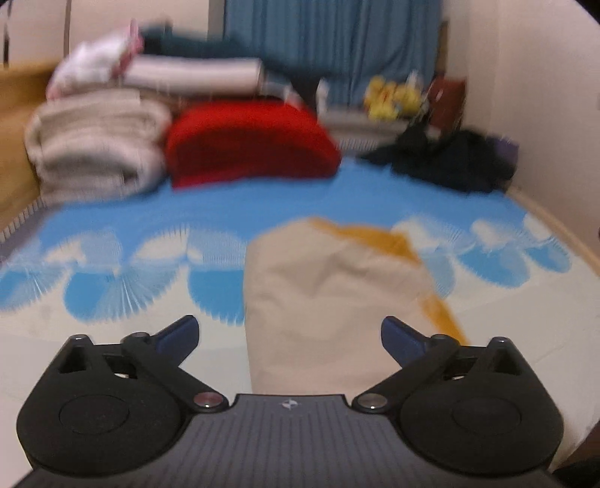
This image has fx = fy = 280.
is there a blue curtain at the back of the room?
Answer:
Yes, there is
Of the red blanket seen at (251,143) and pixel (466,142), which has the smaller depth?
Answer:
The red blanket seen at (251,143)
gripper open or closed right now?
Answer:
The gripper is open, with a wide gap between its two fingers.
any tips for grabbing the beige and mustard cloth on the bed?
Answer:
Pinch an edge and lift gently
